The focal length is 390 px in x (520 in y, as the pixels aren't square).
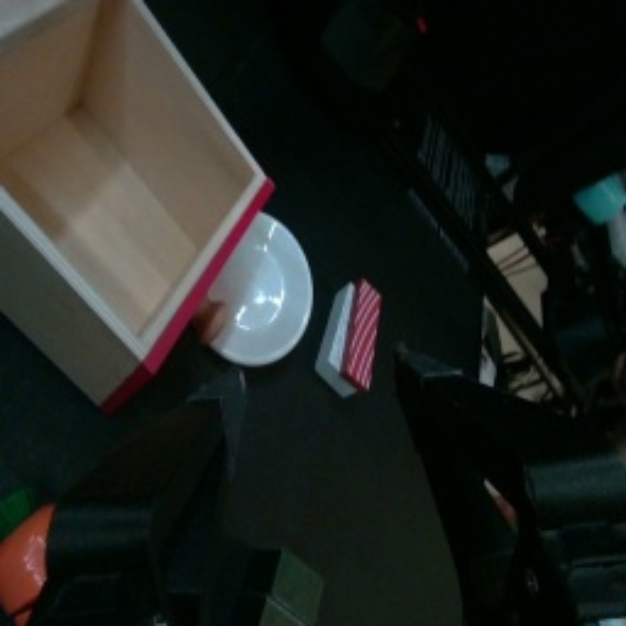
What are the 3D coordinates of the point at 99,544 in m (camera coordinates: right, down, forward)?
(-0.039, 0.031, 0.069)

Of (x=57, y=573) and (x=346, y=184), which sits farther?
(x=346, y=184)

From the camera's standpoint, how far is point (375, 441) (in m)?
0.353

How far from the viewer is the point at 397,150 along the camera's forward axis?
1.729 ft

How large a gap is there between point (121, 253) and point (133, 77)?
9.2cm

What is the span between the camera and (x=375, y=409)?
36.2cm

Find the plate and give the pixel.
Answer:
(262, 294)

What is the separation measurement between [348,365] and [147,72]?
0.218m

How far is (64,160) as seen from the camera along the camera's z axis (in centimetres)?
27.3

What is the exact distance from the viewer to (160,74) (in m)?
0.255

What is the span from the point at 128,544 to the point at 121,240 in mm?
249

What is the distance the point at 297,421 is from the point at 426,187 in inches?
13.86

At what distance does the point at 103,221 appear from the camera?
278 mm

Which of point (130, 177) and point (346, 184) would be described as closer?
point (130, 177)

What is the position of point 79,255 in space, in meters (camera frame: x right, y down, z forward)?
(-0.162, -0.031, 0.262)

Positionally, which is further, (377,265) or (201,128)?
(377,265)

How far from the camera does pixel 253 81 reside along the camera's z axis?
409 mm

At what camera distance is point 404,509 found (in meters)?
0.353
